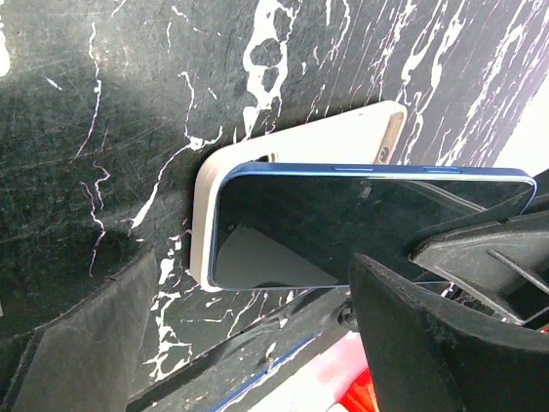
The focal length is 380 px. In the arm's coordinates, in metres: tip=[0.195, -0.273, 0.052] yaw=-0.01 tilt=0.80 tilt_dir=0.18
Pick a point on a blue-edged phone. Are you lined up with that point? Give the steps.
Blue-edged phone: pixel (293, 224)
Where the gripper would land if lowered vertically: (215, 234)
Gap right in the image ≈ 0.027 m
Gap up in the image ≈ 0.001 m
Image right, in the arm's axes = (cos(yaw), sin(yaw)) = (cos(-0.01), sin(-0.01)) = (1.000, -0.010)
Image up, in the arm's axes = (-sin(yaw), cos(yaw)) = (0.010, 1.000)
Move = gap right · image right + gap up · image up = 0.027 · (1.000, -0.010) + 0.001 · (0.010, 1.000) = (0.027, 0.001) m
Target = tip + move = (0.195, -0.273) + (0.027, 0.001) = (0.222, -0.272) m
Distance to move = √(0.027² + 0.001²) = 0.027 m
Lined up (within 0.02 m)? 0.027 ≥ 0.02, so no
